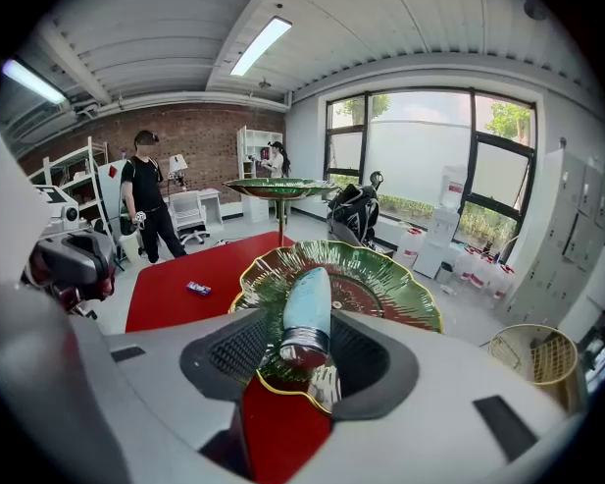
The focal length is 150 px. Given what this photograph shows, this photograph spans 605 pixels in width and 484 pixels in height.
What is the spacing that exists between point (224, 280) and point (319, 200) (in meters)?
3.055

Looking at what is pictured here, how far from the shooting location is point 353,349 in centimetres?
7.6

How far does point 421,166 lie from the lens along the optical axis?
1748mm

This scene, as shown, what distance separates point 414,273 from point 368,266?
79.88 inches

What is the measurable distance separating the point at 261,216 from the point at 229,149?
1.601 meters

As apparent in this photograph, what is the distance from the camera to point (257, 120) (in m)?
2.684

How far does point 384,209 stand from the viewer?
2456 millimetres

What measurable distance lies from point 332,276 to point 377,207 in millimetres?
712

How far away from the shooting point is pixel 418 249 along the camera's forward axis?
5.332ft

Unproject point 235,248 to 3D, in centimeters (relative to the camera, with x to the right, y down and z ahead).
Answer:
(-26.5, 2.8, 55.9)

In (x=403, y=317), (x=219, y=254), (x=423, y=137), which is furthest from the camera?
(x=423, y=137)

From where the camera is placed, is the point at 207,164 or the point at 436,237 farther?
the point at 207,164

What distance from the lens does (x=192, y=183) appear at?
2.408m

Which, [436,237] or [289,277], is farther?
[436,237]

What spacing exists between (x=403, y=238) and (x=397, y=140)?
157.8cm

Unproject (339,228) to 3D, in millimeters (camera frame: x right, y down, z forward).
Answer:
(210, -77, 821)

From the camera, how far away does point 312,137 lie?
107.04 inches

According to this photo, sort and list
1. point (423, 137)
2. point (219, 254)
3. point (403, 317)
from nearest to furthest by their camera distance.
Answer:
point (403, 317), point (219, 254), point (423, 137)

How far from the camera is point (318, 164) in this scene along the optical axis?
2.932 meters

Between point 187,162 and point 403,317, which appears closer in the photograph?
point 403,317

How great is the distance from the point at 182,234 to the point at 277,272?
2.786m

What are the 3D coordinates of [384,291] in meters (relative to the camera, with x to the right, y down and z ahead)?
(0.100, 0.060, 0.164)

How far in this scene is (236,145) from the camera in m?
2.669
